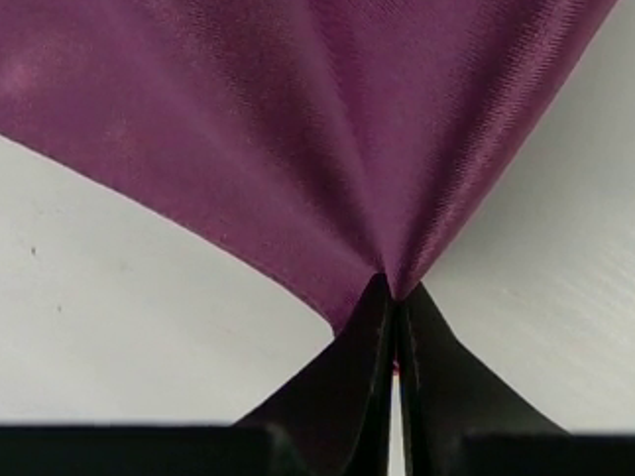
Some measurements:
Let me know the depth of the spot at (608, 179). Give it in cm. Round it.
It's roughly 12 centimeters from the lens.
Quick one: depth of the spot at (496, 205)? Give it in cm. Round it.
Close to 14 centimeters.
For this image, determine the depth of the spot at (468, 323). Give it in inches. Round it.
Approximately 6 inches.
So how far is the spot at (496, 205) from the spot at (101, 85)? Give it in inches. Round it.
Straight line: 3 inches.
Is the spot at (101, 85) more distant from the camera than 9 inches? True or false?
False.
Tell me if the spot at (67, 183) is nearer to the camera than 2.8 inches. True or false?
False.
